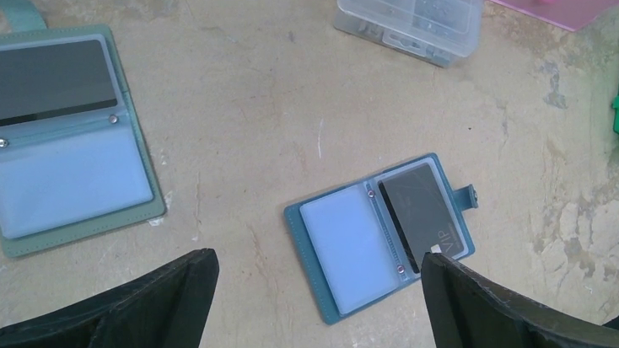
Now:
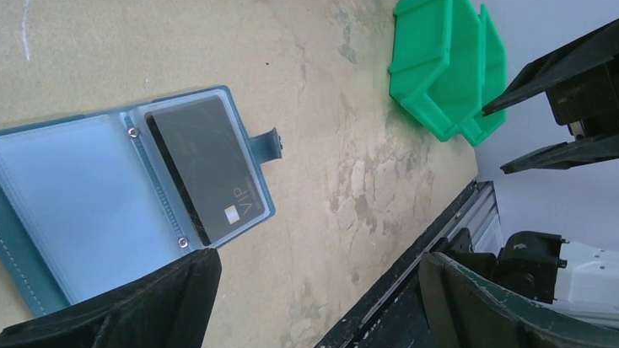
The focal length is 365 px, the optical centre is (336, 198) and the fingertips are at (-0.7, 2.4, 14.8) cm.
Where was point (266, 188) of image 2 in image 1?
[466, 231]
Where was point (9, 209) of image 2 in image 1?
[310, 244]
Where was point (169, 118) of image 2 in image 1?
[392, 183]
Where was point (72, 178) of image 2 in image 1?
[338, 225]
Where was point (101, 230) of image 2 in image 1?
[352, 258]
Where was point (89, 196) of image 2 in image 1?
[346, 236]
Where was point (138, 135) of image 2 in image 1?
[374, 195]
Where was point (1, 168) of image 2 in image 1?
[308, 222]
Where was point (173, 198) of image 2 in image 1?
[395, 237]
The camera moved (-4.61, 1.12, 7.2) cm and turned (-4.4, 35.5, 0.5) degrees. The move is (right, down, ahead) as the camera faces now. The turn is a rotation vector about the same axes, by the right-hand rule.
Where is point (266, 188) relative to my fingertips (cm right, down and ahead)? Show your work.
In image 1: (466, 231)
Lens distortion: small
Without the rotation = (466, 231) rotated by (4.4, -35.5, -0.5) degrees = (232, 201)
Parallax in x = 232 - 266 = -34 px
Pixels from centre = 232 - 336 = -104 px
Depth = (focal length · move right - pixels from centre · move ahead) / parallax = (365 · (-4.61) - (-104) · 7.2) / (-34) = (-1682.65 - (-748.8)) / (-34) = -933.85 / (-34) = 27.5 cm
Right of the camera = (x - centre x) · depth / focal length = (266 - 336) · 27.5 / 365 = -5.3 cm
Down from the camera = (y - centre y) · depth / focal length = (188 - 198) · 27.5 / 365 = -0.8 cm
Offset = (right, down, depth) - fingertips = (-5.3, -0.8, 27.5) - (-0.7, 2.4, 14.8) = (-4.6, -3.2, 12.7) cm
Would the fingertips close on that exact spot? no
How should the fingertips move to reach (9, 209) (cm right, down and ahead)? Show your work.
In image 1: (310, 244)
Lens distortion: small, but the shift is too small to rely on once the turn is undone
Depth by eye ≈ 16.2 cm
Right of the camera ≈ -14.7 cm
Down from the camera ≈ 0.5 cm
Offset = (right, down, depth) - fingertips = (-14.7, 0.5, 16.2) - (-0.7, 2.4, 14.8) = (-14.0, -1.9, 1.4) cm
Would the fingertips close on that exact spot? no
